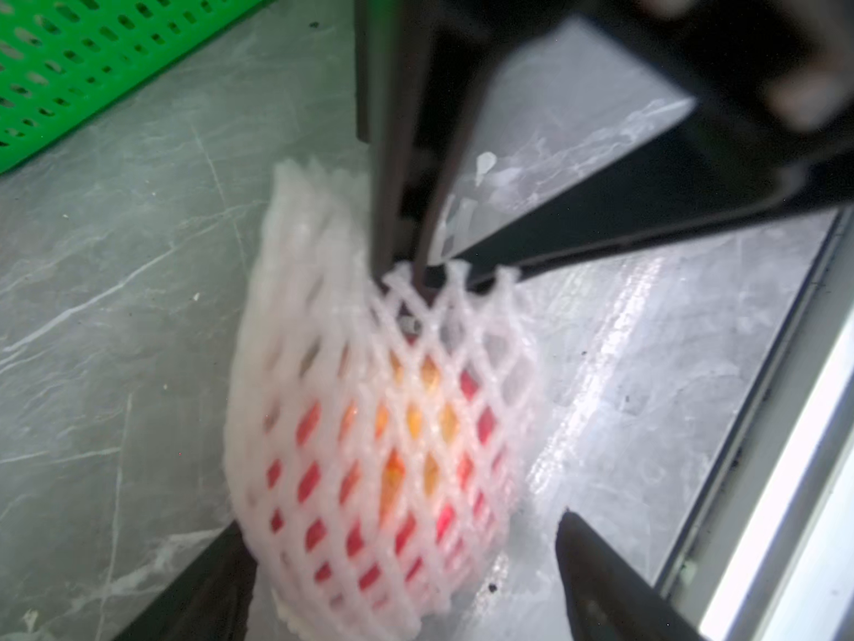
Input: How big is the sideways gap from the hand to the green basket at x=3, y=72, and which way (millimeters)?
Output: left by 138
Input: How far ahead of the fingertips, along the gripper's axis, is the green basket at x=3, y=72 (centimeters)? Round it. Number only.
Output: 9
